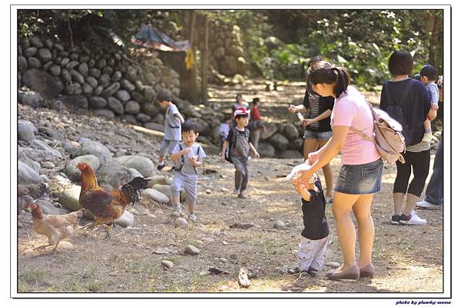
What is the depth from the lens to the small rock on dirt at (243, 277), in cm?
508.2
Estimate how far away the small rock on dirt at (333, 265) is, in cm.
551.2
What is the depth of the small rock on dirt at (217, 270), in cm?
528.9
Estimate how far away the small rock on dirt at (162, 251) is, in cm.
591.8
